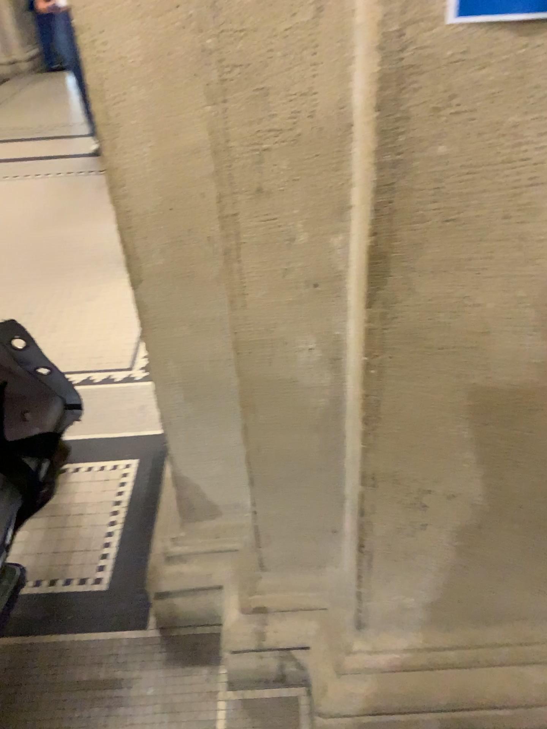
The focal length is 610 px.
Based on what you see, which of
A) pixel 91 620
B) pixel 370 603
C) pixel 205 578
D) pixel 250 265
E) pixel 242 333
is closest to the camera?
pixel 250 265

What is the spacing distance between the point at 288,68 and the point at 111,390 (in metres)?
1.76

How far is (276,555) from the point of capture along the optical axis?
4.05ft

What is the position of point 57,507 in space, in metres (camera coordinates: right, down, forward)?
(-0.65, 0.43, 1.83)

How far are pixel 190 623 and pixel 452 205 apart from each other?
121 cm

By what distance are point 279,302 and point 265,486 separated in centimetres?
39

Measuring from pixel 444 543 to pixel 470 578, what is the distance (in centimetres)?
11

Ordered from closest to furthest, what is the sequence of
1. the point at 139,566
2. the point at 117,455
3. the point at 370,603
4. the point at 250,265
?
1. the point at 250,265
2. the point at 370,603
3. the point at 139,566
4. the point at 117,455

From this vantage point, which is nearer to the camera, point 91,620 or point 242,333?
point 242,333

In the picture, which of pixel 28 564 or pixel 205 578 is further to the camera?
pixel 28 564

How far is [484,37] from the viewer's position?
580 millimetres

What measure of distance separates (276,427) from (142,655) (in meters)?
0.77

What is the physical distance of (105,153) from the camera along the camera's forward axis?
36.0 inches

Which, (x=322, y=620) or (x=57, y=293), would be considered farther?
(x=57, y=293)

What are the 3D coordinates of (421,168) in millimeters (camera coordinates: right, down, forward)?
(157, -208, 648)

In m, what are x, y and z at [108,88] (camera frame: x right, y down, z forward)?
(-0.24, -0.39, 0.87)

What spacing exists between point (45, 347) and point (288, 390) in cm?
182

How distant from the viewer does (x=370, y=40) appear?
0.60m

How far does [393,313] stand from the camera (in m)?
0.75

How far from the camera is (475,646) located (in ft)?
3.81

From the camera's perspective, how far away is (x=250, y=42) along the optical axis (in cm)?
70

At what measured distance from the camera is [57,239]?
3527 mm

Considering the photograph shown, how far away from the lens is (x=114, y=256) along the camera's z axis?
330 cm
